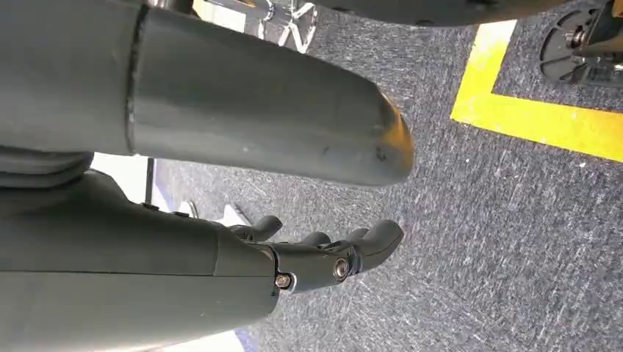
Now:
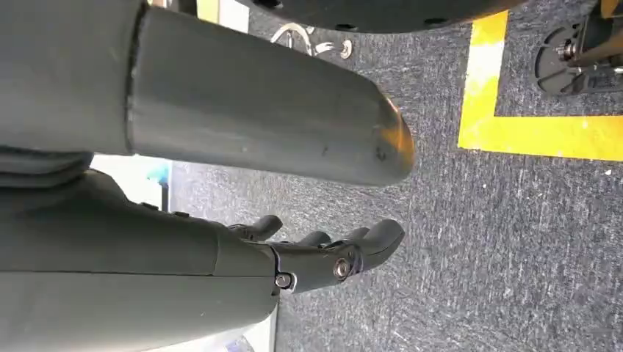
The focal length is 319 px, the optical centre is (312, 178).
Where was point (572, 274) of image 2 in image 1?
[526, 252]
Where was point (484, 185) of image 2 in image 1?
[467, 160]
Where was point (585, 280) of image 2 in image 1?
[536, 258]
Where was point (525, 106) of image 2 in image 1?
[523, 88]
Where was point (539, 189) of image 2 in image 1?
[517, 171]
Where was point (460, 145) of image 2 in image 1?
[452, 117]
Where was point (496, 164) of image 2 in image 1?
[482, 141]
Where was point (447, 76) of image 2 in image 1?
[454, 43]
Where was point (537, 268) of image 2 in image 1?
[497, 243]
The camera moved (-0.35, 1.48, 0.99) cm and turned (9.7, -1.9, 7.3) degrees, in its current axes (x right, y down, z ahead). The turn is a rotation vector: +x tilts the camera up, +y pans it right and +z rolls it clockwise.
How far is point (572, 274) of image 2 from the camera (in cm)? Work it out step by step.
In image 1: (526, 252)
Lens distortion: small
With the camera's turn undone = (526, 252) rotated by (-9.7, 1.9, -7.3) degrees = (565, 283)
Parallax in y = 283 - 274 = 9 px, too small to triangulate
Depth by eye ≈ 50.9 cm
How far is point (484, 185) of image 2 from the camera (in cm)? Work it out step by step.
In image 1: (467, 160)
Lens distortion: small
With the camera's turn undone = (467, 160) rotated by (-9.7, 1.9, -7.3) degrees = (480, 194)
Parallax in y = 194 - 185 = 9 px, too small to triangulate
Depth by eye ≈ 62.4 cm
